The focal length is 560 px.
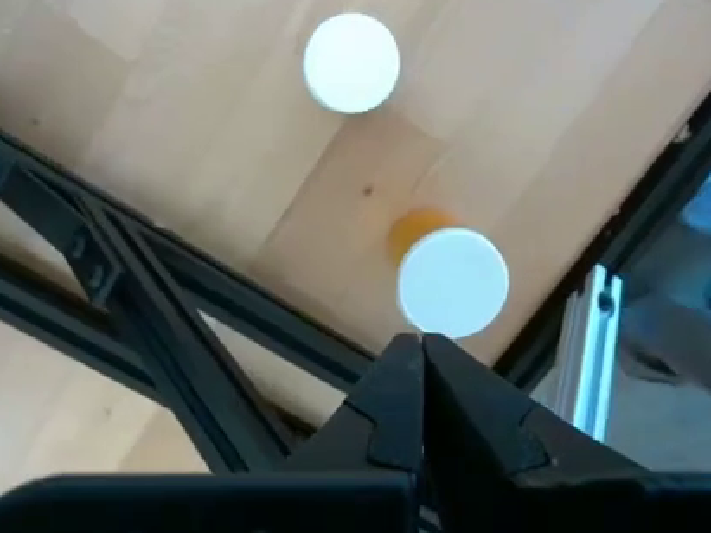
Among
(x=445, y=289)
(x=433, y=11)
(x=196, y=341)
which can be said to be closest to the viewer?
(x=196, y=341)

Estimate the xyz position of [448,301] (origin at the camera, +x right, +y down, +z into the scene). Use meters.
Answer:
(0.037, 0.014, 0.224)

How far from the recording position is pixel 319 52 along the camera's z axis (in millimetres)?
192

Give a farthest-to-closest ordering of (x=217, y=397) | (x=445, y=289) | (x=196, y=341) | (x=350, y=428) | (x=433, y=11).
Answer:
(x=433, y=11) > (x=445, y=289) > (x=196, y=341) > (x=217, y=397) > (x=350, y=428)

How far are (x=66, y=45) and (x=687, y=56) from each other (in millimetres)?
291

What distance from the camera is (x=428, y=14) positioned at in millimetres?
254

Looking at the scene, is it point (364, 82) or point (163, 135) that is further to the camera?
point (163, 135)

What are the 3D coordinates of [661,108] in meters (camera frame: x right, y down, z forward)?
(0.153, -0.079, 0.277)

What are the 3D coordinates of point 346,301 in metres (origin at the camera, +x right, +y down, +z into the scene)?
(-0.005, 0.019, 0.296)

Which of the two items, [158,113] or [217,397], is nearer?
[217,397]

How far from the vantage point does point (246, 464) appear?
0.546ft

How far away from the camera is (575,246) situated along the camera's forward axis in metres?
0.297

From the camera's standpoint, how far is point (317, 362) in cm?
28.3

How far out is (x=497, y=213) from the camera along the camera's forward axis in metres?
0.288

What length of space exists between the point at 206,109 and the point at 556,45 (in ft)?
0.548

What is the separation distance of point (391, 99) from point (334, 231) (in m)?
0.069

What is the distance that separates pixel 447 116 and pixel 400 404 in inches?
8.61

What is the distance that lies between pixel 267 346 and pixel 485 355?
123mm

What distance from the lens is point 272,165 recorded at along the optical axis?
0.886ft

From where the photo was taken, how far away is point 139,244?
0.239m

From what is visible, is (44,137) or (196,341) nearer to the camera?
(196,341)

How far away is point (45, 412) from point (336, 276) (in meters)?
0.171

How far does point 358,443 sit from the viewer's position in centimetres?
6.3
